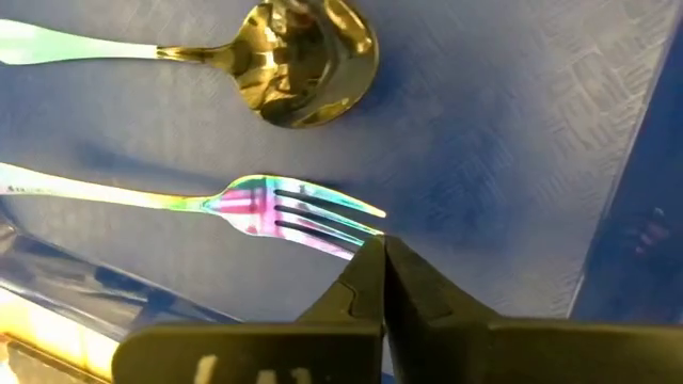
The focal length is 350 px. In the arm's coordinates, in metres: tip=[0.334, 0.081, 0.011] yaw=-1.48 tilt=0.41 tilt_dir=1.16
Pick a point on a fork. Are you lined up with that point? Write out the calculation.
Fork: at (280, 209)
Spot straight below the gripper: (394, 235)
Gap right in the image: about -0.041 m
Gap up in the image: about 0.009 m
Image right, in the arm's axes = (cos(yaw), sin(yaw)) = (cos(-1.48), sin(-1.48)) = (0.091, -0.996)
Image up, in the arm's axes = (-sin(yaw), cos(yaw)) = (0.996, 0.091)
Move = gap right * image right + gap up * image up = -0.041 * (0.091, -0.996) + 0.009 * (0.996, 0.091) = (0.005, 0.042) m
New position = tip + move = (0.334, 0.081) + (0.005, 0.042) = (0.339, 0.123) m
Length of the move = sqrt(0.005^2 + 0.042^2) = 0.042 m
Lined up (within 0.02 m)? 0.042 >= 0.02, so no
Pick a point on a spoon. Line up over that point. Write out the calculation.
Spoon: at (301, 59)
Spot straight below the gripper: (394, 235)
Gap right in the image: about -0.026 m
Gap up in the image: about 0.060 m
Image right, in the arm's axes = (cos(yaw), sin(yaw)) = (cos(-1.48), sin(-1.48)) = (0.091, -0.996)
Image up, in the arm's axes = (-sin(yaw), cos(yaw)) = (0.996, 0.091)
Move = gap right * image right + gap up * image up = -0.026 * (0.091, -0.996) + 0.060 * (0.996, 0.091) = (0.057, 0.031) m
New position = tip + move = (0.334, 0.081) + (0.057, 0.031) = (0.391, 0.112) m
Length of the move = sqrt(0.057^2 + 0.031^2) = 0.065 m
Lined up before the move (within 0.02 m)? 0.065 >= 0.02, so no
